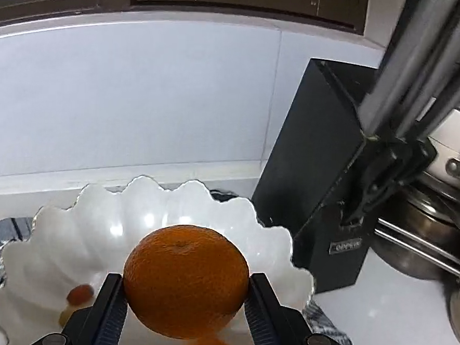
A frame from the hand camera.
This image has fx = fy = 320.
| the orange near [185, 277] width, estimated | 4.2 centimeters |
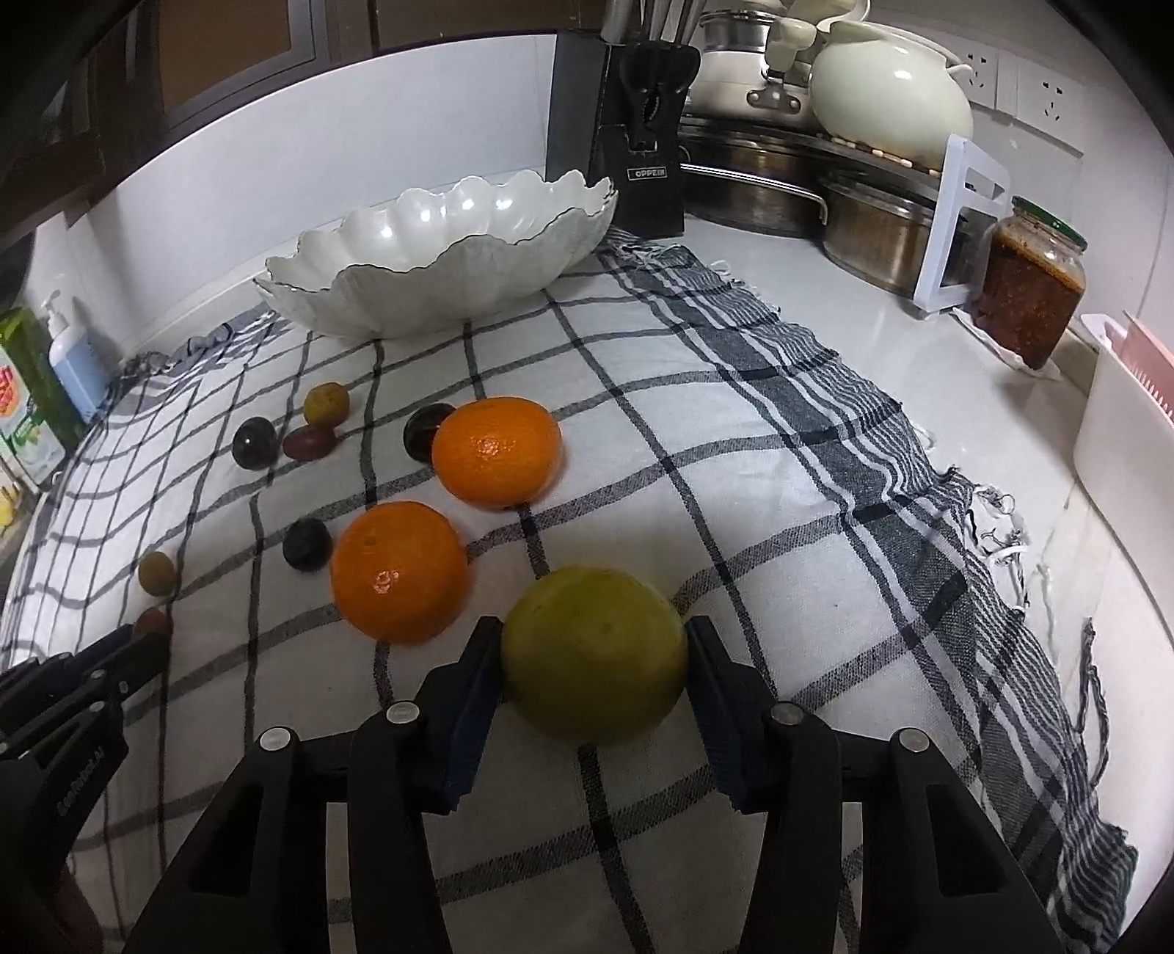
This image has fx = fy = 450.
| the yellow-green round fruit near [593, 647] width, estimated | 4.2 centimeters |
